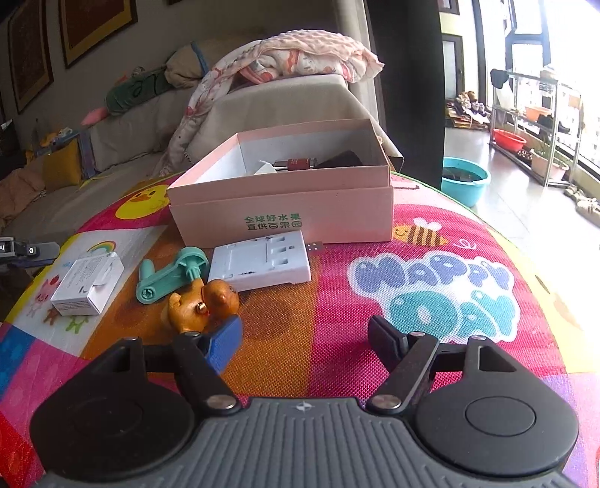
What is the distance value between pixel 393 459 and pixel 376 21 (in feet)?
3.273

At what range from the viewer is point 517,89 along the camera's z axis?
5.029 ft

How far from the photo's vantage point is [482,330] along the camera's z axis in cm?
14.7

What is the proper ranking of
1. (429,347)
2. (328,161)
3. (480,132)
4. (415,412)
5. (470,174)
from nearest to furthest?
(415,412) < (429,347) < (328,161) < (470,174) < (480,132)

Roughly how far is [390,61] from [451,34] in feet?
9.314

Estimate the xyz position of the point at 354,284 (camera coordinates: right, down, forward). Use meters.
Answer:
(0.036, 0.022, 0.197)

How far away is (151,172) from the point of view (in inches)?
31.08

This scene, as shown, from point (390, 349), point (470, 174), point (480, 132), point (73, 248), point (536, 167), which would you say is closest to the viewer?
point (390, 349)

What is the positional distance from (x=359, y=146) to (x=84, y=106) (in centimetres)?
180.6

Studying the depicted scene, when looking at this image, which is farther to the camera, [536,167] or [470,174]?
[536,167]

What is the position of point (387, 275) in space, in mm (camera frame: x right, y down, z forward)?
(61, 16, 198)

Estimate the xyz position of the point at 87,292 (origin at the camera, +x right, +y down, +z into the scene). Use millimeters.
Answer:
(-194, 35, 194)

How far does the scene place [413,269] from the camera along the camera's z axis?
0.199 meters

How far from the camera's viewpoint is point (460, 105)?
2470 millimetres

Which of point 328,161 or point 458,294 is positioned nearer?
point 458,294

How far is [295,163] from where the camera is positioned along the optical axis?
0.356m

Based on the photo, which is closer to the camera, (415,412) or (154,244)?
(415,412)

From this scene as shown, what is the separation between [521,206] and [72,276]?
179.4 centimetres

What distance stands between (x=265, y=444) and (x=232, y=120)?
0.518 metres

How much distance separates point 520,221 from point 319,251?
140.9 centimetres

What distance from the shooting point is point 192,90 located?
37.92 inches

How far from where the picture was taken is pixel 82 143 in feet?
3.560

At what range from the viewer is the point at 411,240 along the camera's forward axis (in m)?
0.226
